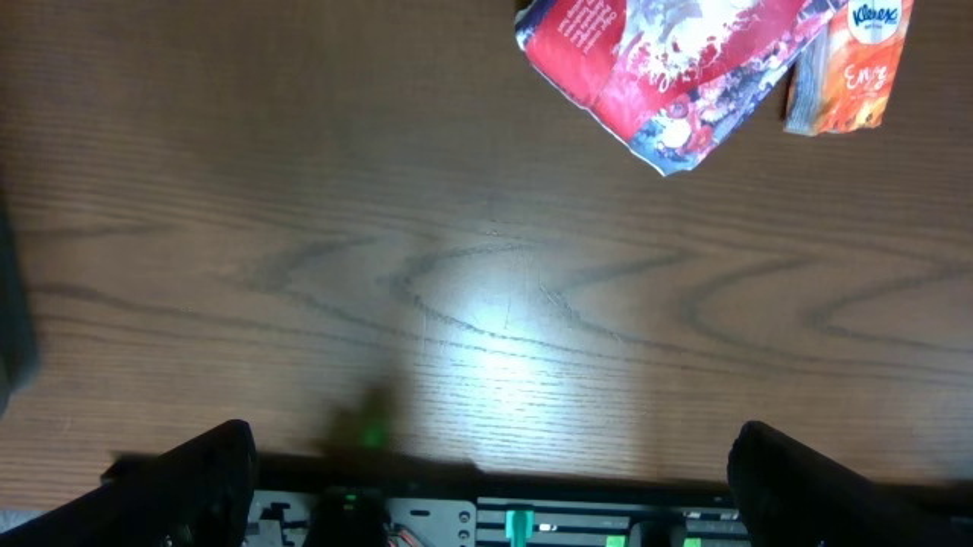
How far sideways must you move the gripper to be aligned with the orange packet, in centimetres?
19 cm to the right
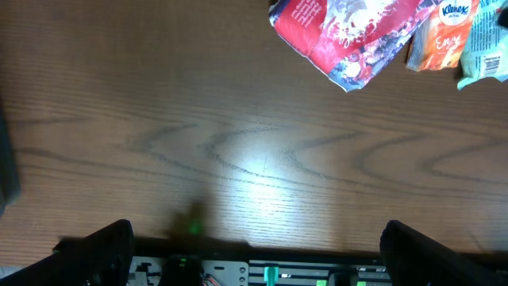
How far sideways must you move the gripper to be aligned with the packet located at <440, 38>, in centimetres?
19 cm to the right
